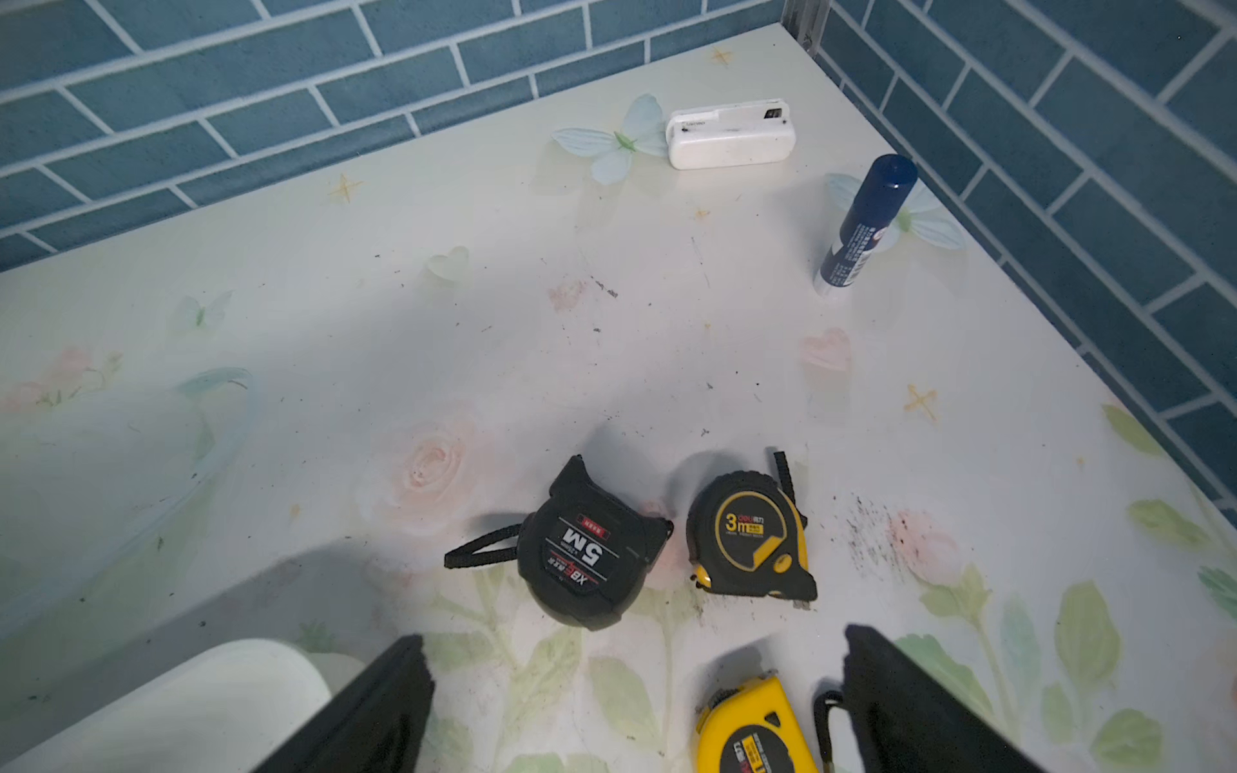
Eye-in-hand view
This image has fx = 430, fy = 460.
For a 0.1 m opening, is the black tape measure at (x=745, y=522) narrow enough?
Answer:
Yes.
i need the depth for the black tape measure at (x=745, y=522)
In m, please. Number only.
Answer:
0.234
